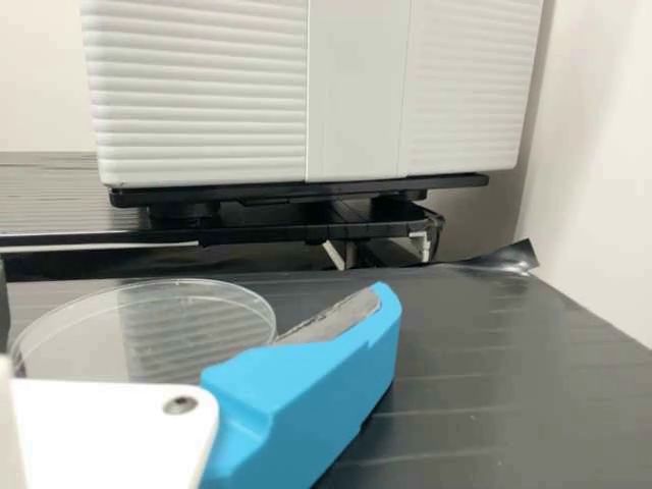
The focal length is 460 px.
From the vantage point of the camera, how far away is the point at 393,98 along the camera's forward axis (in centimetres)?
30.2

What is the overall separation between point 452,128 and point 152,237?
23.9 cm

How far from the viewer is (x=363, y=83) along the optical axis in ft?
0.963

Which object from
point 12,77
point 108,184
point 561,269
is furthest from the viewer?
point 12,77

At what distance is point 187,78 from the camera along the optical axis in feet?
0.873

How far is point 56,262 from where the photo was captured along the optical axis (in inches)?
14.46

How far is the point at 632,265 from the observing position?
0.305 meters

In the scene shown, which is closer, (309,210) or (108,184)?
(108,184)

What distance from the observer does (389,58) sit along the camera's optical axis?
11.50 inches

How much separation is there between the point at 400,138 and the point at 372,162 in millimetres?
26

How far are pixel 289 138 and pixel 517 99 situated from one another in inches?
6.63

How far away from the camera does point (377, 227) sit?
1.212ft

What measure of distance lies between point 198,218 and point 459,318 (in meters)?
0.236

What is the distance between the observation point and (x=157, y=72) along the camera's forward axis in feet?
0.855

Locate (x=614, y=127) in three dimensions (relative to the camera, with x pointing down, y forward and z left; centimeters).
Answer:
(-7.7, 30.7, -19.2)

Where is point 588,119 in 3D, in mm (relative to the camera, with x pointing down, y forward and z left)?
(-86, 321, -183)

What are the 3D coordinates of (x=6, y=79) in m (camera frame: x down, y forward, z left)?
(-0.315, 0.882, 0.613)

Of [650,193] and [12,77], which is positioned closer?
[650,193]

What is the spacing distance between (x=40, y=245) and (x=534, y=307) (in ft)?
1.161

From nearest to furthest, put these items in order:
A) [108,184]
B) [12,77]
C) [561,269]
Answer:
[108,184], [561,269], [12,77]

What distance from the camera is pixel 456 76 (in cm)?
31.0

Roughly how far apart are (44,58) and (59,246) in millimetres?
710

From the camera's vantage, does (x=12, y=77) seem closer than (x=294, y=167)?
No
